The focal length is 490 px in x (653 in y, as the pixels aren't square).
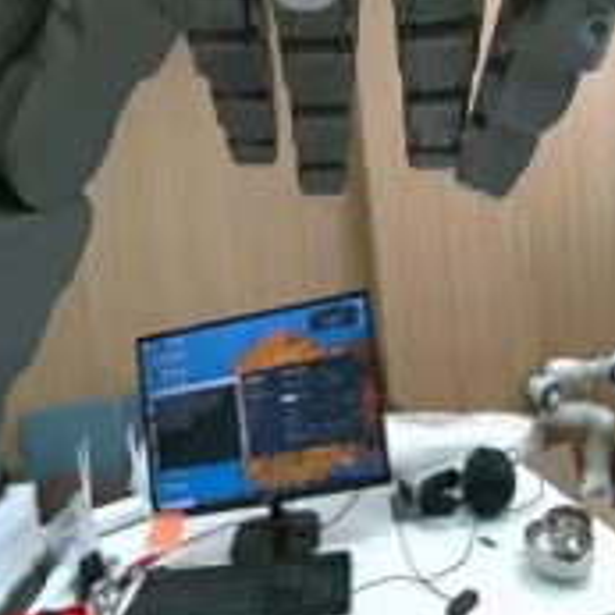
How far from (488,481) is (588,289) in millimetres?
2147

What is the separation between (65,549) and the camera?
1088mm

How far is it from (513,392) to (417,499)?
5.932 ft

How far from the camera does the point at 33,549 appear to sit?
4.048 ft

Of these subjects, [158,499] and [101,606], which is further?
[158,499]

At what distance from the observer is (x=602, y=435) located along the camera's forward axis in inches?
102.11

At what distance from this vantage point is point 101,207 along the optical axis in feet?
8.690

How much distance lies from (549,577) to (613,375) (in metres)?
2.163

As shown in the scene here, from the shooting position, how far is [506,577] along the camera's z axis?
0.864m

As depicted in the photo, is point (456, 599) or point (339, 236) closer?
point (456, 599)

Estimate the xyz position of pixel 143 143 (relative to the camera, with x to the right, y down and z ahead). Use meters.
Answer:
(-0.909, -0.683, 2.681)

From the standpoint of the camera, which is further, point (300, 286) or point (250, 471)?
point (300, 286)

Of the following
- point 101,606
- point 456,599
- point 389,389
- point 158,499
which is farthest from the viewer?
point 389,389

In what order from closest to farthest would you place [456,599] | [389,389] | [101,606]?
[456,599]
[101,606]
[389,389]

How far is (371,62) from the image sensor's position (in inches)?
101.66

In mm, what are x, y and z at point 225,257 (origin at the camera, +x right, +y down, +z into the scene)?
(-467, -212, 2764)

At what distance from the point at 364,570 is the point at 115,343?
2123 millimetres

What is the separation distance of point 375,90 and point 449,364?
115.2 cm

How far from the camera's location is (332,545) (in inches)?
41.30

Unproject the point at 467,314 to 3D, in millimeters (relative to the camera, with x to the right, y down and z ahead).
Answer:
(850, 31, 2653)

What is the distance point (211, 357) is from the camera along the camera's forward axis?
1.111 metres

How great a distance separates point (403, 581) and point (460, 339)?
187.9 cm

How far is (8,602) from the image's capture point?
109.3 centimetres
